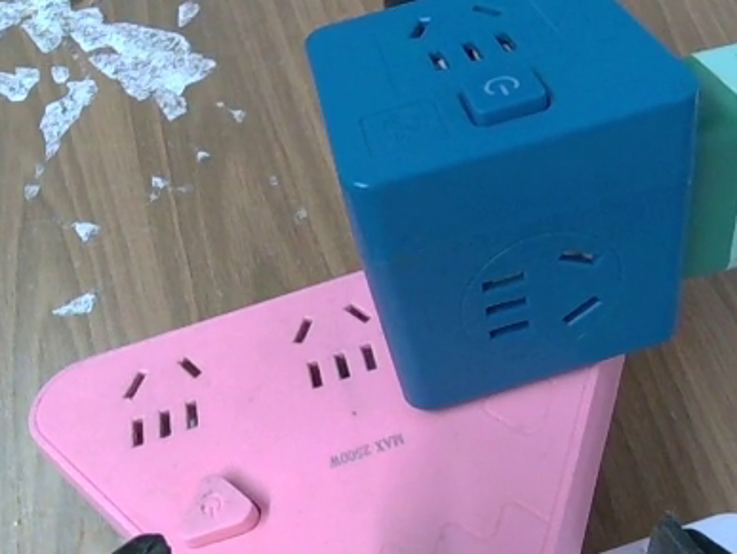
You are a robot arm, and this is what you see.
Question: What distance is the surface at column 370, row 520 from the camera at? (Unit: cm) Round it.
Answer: 14

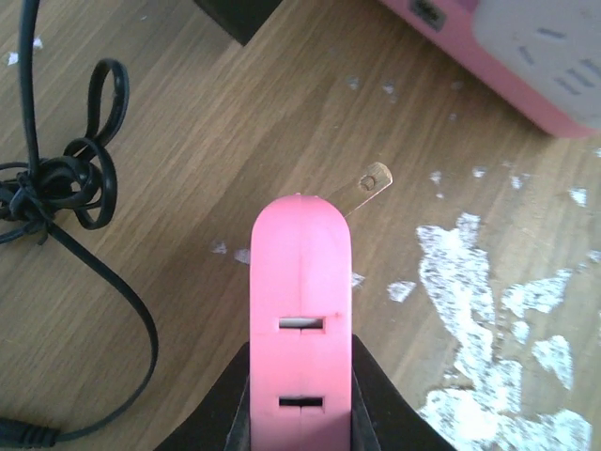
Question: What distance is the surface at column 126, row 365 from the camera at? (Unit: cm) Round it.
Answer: 13

